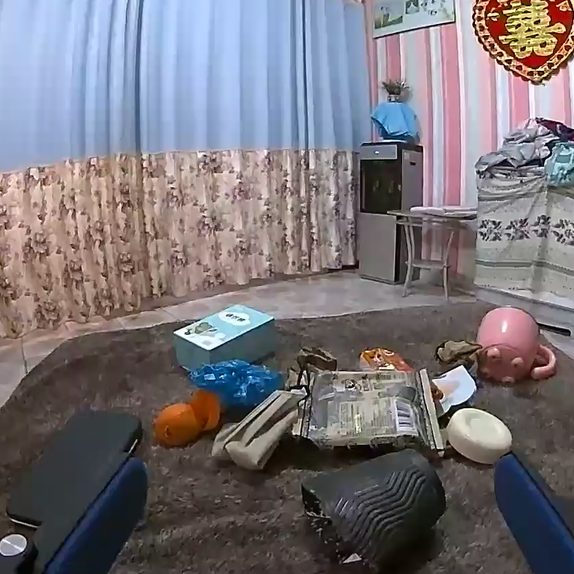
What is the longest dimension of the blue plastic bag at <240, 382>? 3.5 in
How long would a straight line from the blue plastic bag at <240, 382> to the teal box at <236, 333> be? 4.1 in
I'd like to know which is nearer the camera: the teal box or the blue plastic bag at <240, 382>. the blue plastic bag
